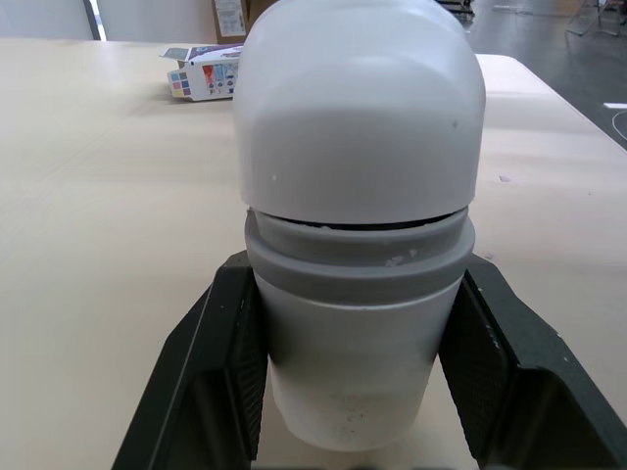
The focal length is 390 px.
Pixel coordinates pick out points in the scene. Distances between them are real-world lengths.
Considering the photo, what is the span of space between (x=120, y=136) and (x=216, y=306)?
0.916ft

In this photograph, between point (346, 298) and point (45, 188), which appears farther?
point (45, 188)

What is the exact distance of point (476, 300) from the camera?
2.71 inches

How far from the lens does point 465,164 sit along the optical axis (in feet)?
0.20

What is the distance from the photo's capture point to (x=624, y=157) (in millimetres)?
273

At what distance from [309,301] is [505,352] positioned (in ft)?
0.11

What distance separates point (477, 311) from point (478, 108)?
0.113 feet

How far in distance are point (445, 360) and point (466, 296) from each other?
0.02 m

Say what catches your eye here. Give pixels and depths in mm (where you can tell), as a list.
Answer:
- soap pack [205,74]: 329 mm
- grey band [358,260]

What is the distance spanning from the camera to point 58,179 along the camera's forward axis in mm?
243

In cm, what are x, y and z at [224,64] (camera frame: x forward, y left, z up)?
(32.7, 7.7, 14.8)

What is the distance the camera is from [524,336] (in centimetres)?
6.1

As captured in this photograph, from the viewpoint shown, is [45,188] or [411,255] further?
[45,188]

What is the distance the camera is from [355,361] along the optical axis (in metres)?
0.07

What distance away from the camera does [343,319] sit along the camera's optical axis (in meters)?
0.06

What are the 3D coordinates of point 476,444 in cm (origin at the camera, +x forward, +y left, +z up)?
(7.0, -3.0, -3.9)

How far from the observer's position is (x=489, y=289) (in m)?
0.07
